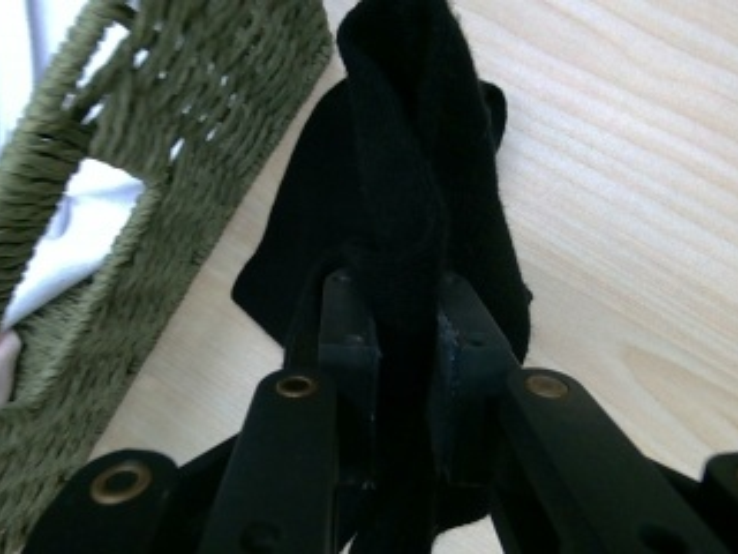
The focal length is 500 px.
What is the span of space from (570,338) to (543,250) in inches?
1.48

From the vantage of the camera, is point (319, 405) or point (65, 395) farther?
point (65, 395)

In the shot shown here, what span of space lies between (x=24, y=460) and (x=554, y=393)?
0.182 meters

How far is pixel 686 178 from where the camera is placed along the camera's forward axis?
0.205 metres

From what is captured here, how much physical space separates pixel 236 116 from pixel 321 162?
49 millimetres

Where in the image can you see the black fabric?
(402, 208)

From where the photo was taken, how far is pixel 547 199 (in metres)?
0.209

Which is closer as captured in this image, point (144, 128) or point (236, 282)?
point (144, 128)

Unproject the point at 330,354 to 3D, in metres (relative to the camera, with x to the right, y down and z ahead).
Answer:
(-0.006, 0.012, 0.079)

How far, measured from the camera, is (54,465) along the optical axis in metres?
0.193

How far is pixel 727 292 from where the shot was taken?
0.668ft

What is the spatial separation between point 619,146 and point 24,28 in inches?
9.39

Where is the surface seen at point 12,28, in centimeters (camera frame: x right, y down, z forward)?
(-13.7, -9.6, 18.5)

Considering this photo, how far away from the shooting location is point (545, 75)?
20.9 cm

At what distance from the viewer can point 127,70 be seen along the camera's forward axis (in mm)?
112

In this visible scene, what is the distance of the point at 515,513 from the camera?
70mm

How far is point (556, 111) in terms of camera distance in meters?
0.209
